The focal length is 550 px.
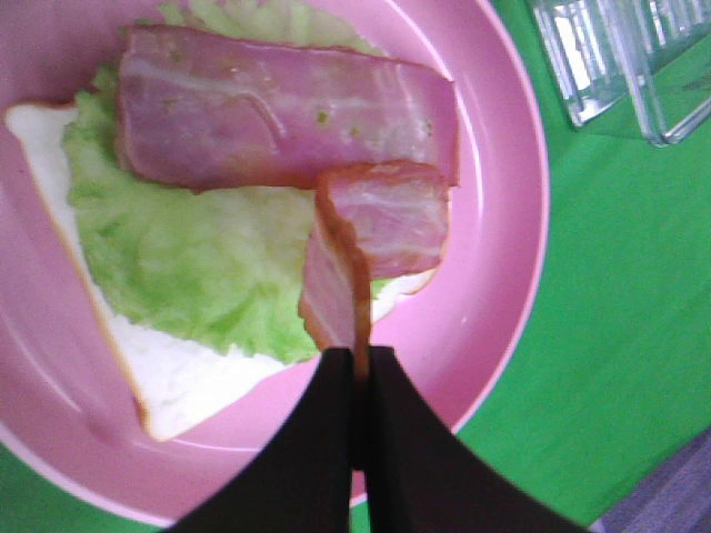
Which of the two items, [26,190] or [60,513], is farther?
[60,513]

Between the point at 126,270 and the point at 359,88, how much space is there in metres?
0.090

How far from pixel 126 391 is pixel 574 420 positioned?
0.231 meters

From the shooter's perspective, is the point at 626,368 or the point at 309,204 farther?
the point at 626,368

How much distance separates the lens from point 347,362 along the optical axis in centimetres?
10.8

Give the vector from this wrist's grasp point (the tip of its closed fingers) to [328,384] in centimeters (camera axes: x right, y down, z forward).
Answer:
(-0.4, -0.6, -2.3)

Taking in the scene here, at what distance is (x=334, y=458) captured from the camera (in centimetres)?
7.6

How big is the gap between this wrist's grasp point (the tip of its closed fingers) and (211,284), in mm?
68

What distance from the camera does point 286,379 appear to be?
0.694ft

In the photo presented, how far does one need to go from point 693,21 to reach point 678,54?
0.020 metres

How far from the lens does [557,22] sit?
25.4 cm

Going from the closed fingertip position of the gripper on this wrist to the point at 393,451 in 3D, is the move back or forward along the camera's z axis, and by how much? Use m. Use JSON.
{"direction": "back", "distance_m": 0.043}

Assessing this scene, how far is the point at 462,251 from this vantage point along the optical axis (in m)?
0.237

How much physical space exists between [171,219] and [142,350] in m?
0.041

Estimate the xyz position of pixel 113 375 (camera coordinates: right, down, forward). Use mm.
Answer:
(-78, 44, 180)

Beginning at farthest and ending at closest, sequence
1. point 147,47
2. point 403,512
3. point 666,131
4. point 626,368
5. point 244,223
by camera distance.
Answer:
point 626,368, point 666,131, point 244,223, point 147,47, point 403,512

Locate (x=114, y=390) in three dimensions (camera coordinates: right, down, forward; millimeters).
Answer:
(-77, 48, 179)

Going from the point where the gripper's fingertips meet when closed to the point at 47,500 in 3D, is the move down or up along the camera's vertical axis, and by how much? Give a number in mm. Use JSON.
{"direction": "down", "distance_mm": 54}

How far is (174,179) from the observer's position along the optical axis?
0.156m

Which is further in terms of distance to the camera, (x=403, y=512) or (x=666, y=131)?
(x=666, y=131)

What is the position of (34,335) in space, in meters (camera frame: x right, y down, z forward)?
(-0.094, 0.028, 0.163)

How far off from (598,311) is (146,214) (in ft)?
0.783

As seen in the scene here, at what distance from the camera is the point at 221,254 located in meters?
0.170

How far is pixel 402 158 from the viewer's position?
0.189 metres

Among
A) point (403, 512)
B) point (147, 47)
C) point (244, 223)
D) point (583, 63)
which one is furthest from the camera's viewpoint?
point (583, 63)

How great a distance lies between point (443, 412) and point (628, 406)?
156mm

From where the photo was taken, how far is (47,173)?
147 millimetres
